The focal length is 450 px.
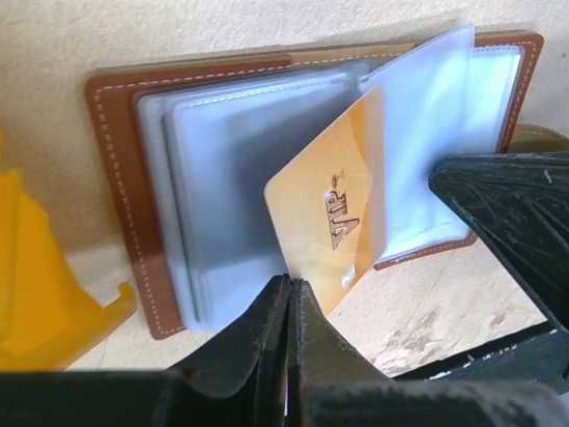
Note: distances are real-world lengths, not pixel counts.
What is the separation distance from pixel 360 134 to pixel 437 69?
3.7cm

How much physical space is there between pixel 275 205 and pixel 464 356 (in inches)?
9.90

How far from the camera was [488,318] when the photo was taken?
29.1cm

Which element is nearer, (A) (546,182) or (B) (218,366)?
(B) (218,366)

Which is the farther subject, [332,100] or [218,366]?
[332,100]

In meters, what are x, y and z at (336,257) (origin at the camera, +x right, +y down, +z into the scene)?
(0.019, 0.016, 0.157)

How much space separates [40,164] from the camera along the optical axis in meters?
0.13

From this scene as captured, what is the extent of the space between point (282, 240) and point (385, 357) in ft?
0.54

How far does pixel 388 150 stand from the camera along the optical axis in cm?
15.8

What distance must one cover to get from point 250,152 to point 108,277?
6.7cm

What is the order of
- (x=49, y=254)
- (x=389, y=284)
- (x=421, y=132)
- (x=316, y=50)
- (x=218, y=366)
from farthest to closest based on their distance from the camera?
1. (x=389, y=284)
2. (x=421, y=132)
3. (x=316, y=50)
4. (x=49, y=254)
5. (x=218, y=366)

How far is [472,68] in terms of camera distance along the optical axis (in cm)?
15.6

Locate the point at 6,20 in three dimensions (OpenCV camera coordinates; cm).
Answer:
(-6.4, -4.5, 10.7)

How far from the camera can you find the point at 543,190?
15.1 centimetres

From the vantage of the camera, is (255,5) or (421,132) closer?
(255,5)

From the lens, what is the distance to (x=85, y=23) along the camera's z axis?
0.370ft

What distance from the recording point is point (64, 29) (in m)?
0.11

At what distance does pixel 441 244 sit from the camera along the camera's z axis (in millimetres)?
213

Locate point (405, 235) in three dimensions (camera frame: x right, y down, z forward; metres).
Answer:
(0.054, 0.010, 0.195)

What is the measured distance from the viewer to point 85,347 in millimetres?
104

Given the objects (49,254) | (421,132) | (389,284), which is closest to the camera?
(49,254)

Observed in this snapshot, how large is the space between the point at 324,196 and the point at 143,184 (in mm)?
57

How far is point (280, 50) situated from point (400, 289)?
146 mm
